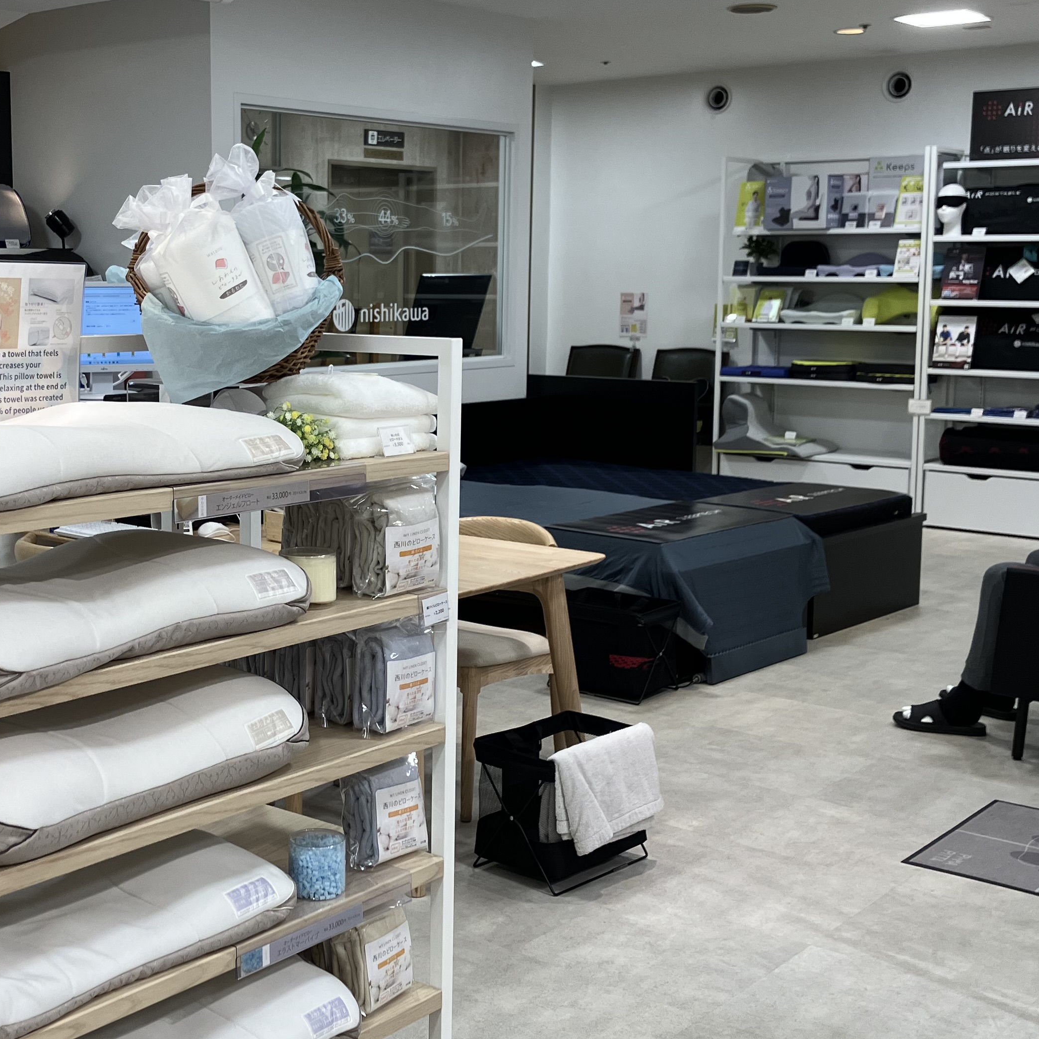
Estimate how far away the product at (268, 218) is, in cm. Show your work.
Opposite edges: (229, 153), (310, 299)
Real span ≈ 23.5 cm
Span in the image = √((310 − 229)² + (299 − 153)²) = 167 px
Focal length ≈ 1620 px
Depth = focal length × real span ÷ span in the image = 1620 × 23.5 ÷ 167 = 228.0 cm
